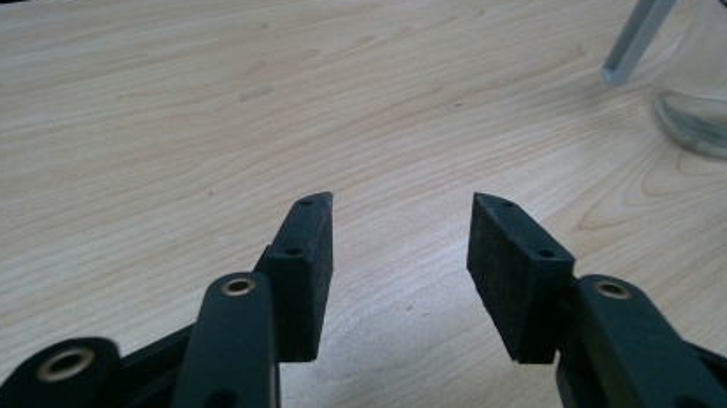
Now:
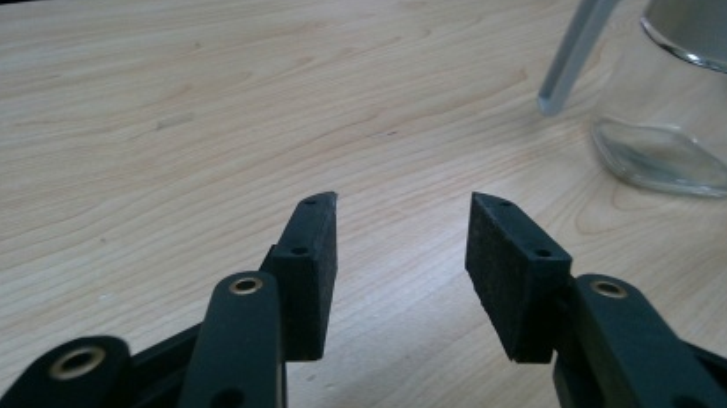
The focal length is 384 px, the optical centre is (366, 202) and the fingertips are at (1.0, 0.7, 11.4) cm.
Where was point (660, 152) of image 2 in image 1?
out of view
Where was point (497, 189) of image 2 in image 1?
[562, 155]
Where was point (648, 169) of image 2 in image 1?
[715, 137]
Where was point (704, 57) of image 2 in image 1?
out of view
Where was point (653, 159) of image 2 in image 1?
[721, 127]
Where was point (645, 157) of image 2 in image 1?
[711, 126]
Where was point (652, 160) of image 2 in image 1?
[719, 129]
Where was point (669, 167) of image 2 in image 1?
out of view
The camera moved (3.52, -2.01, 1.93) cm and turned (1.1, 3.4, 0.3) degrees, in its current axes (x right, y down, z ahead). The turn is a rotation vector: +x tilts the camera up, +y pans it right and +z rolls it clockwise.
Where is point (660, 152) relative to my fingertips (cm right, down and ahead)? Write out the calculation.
In image 1: out of view, so can't triangulate
Depth ≈ 27.4 cm
Right of the camera ≈ 21.3 cm
Down from the camera ≈ -3.7 cm
From the fingertips = (right, down, depth) - fingertips = (21.3, -3.7, 27.4) - (1.0, 0.7, 11.4) = (20.3, -4.4, 16.0) cm
Would closing now pinch that exact spot? no
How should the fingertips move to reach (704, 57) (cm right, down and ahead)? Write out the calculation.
In image 1: out of view, so can't triangulate
Depth ≈ 22.7 cm
Right of the camera ≈ 20.2 cm
Down from the camera ≈ -8.7 cm
From the fingertips = (right, down, depth) - fingertips = (20.2, -8.7, 22.7) - (1.0, 0.7, 11.4) = (19.2, -9.4, 11.3) cm
Would closing now pinch that exact spot? no
